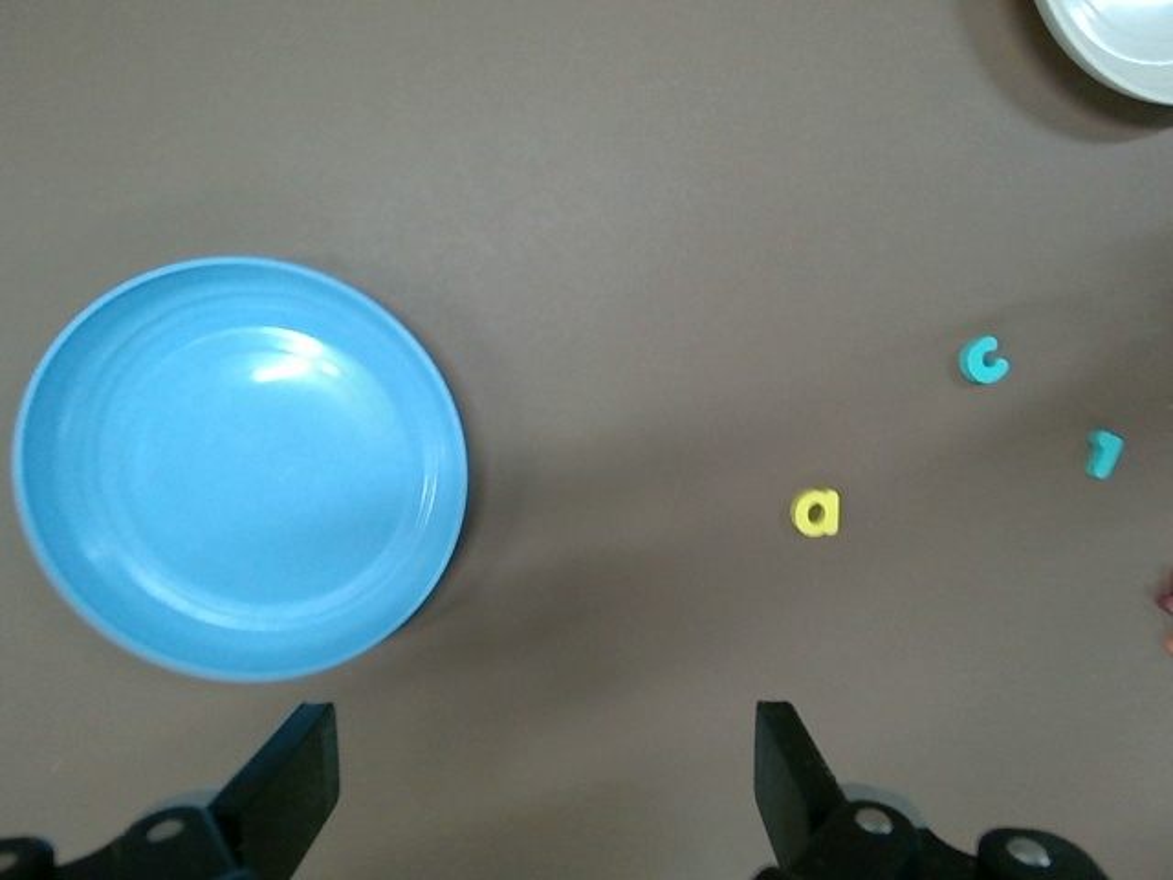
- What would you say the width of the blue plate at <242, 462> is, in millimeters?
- About 197 mm, judging by the image.
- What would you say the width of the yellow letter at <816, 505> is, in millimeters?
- About 26 mm, judging by the image.
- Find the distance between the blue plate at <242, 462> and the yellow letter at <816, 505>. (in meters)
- Close to 0.298 m.
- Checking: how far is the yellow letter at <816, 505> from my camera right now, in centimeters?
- Close to 39.0 cm.
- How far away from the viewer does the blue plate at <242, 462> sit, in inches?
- I'd estimate 13.5 in.
